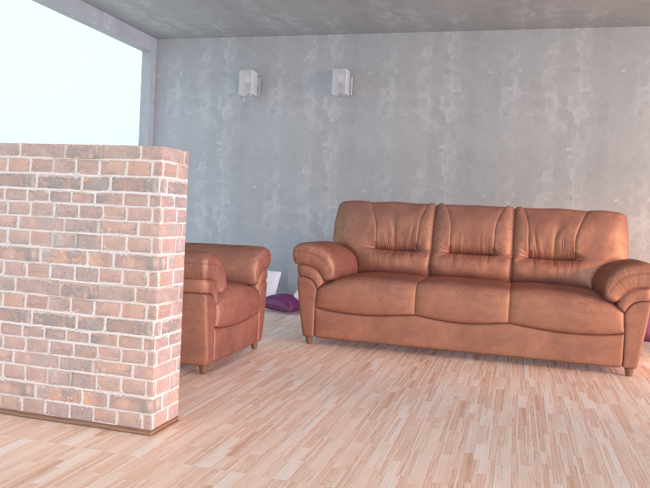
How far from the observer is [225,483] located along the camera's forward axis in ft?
6.73

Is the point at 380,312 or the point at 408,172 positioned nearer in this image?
the point at 380,312

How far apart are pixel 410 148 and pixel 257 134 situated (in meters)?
1.45

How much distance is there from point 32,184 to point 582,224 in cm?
348

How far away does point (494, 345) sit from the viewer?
396cm

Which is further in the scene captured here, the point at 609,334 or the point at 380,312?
the point at 380,312

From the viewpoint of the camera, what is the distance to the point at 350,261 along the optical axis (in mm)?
4659

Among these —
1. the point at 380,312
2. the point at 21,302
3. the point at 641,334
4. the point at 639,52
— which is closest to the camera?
the point at 21,302

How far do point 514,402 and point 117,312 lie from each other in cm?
185

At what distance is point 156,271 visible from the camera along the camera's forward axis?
2.43m

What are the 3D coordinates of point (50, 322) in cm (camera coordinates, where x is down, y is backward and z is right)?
(30, -256, -105)

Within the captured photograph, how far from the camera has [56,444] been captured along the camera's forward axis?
2.33 meters

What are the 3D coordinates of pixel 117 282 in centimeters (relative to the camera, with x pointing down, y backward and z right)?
(14, -247, -77)

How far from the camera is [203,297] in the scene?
10.8ft

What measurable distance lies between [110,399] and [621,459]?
74.5 inches

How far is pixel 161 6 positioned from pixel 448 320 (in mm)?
3458

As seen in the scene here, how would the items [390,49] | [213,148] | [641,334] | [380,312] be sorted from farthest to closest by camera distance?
[213,148] → [390,49] → [380,312] → [641,334]

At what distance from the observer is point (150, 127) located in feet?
21.2

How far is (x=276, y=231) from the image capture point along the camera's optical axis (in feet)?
20.3

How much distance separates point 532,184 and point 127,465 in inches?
169

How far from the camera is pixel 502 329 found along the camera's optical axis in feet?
13.0

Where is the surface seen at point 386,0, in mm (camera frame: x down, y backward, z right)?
(-1831, -4958, 459)

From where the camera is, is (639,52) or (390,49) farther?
(390,49)
